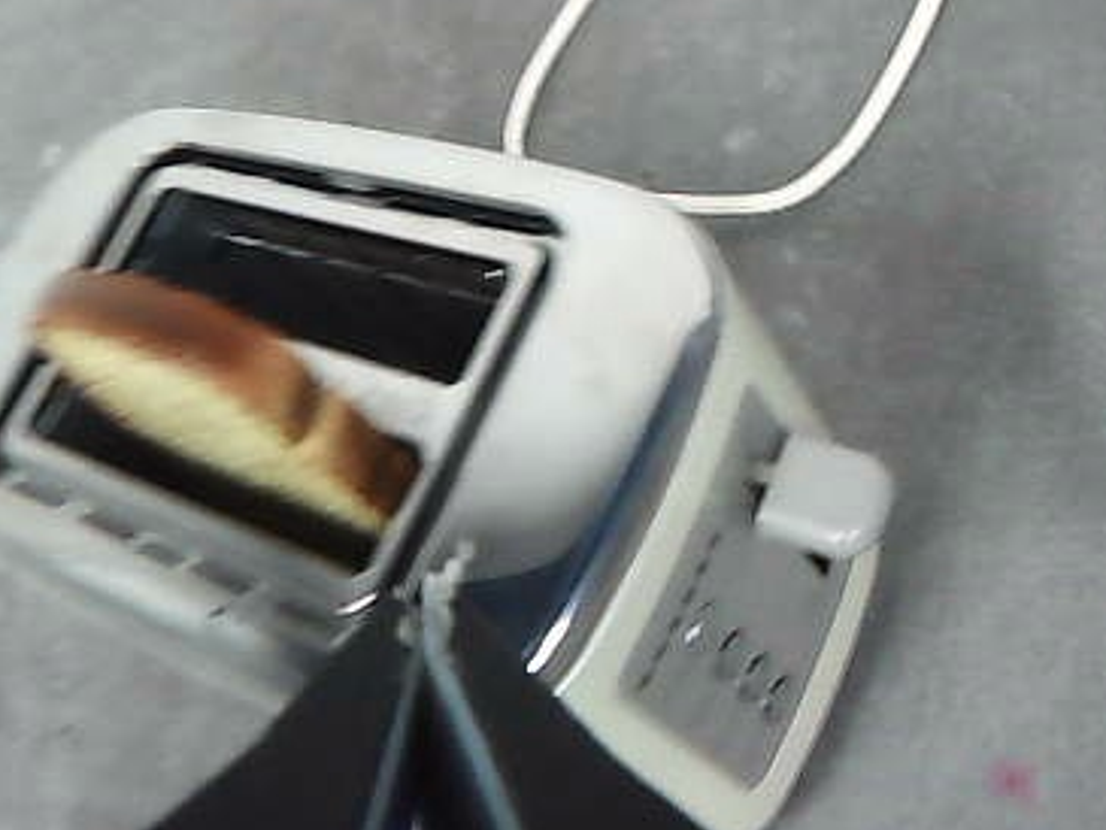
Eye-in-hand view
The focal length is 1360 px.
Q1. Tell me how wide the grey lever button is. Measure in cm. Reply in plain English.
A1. The grey lever button: about 2.9 centimetres.

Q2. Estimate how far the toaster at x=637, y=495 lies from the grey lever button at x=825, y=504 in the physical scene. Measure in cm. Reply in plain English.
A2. That's roughly 5.3 centimetres.

